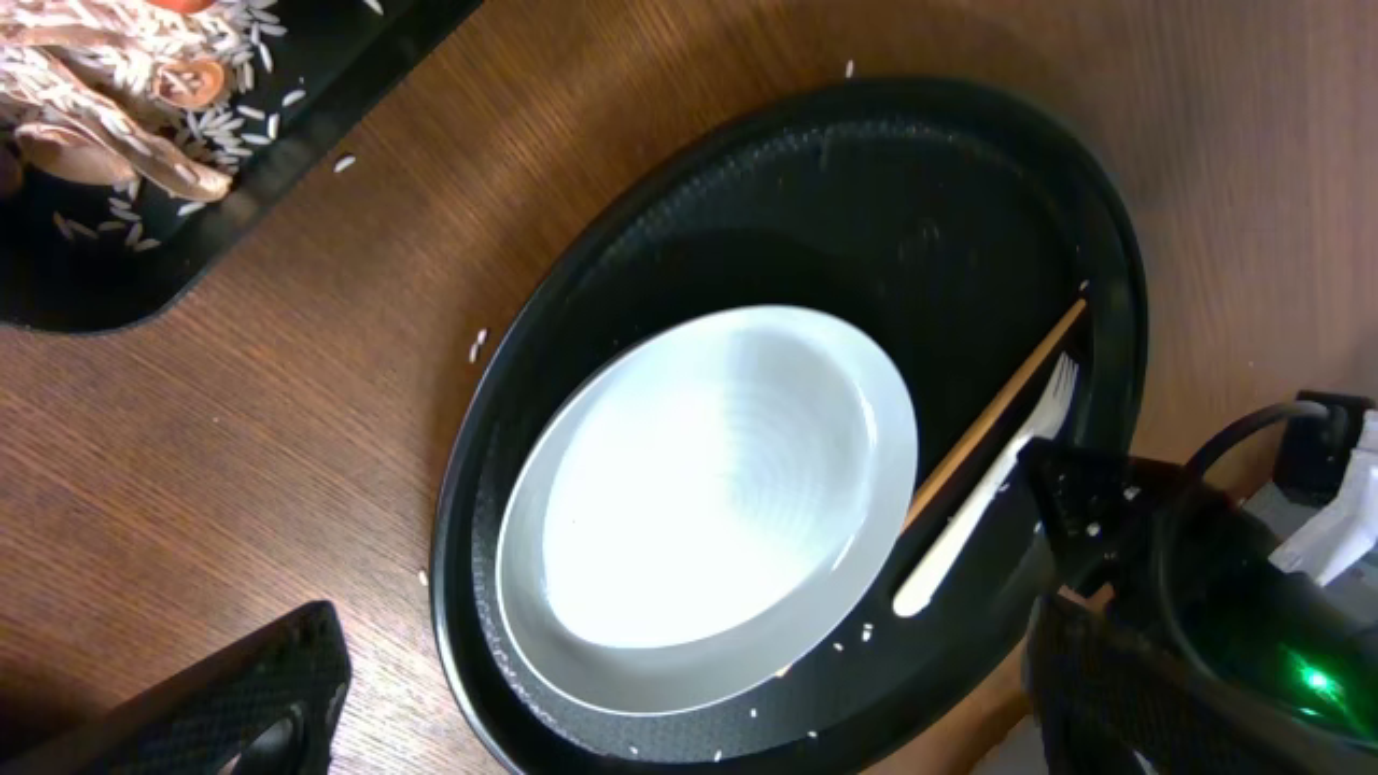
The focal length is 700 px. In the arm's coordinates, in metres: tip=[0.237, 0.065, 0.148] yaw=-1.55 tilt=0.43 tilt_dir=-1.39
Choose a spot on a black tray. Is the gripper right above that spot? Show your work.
Black tray: at (78, 287)
Spot straight below the gripper: (500, 334)
Error right in the image ≈ -0.099 m
Error up in the image ≈ 0.024 m
Image right, in the arm's axes = (cos(yaw), sin(yaw)) = (cos(-1.55), sin(-1.55)) = (0.021, -1.000)
Image up, in the arm's axes = (-sin(yaw), cos(yaw)) = (1.000, 0.021)
Move = error right * image right + error up * image up = -0.099 * (0.021, -1.000) + 0.024 * (1.000, 0.021) = (0.022, 0.100) m
Goal = tip + move = (0.237, 0.065) + (0.022, 0.100) = (0.259, 0.165) m
Length of the move = sqrt(0.022^2 + 0.100^2) = 0.102 m
Lined up (within 0.02 m)? 0.102 >= 0.02, so no
